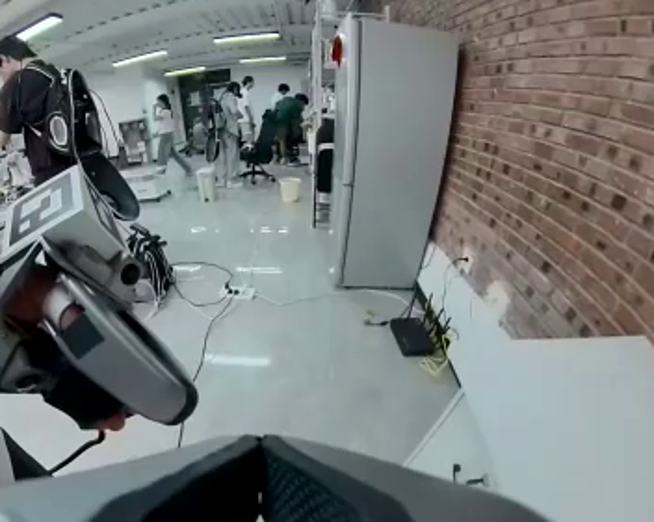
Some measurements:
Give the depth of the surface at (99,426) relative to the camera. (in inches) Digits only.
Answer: 5.0
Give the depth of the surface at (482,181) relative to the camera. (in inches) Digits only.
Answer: 52.2
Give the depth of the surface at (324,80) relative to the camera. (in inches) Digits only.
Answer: 98.9
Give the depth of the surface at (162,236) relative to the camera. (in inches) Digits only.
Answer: 98.6
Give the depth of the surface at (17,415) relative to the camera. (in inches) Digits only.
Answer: 26.9
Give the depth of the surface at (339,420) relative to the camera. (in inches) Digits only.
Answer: 41.7
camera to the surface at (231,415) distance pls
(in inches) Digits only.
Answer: 39.8
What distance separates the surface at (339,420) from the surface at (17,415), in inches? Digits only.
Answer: 60.2
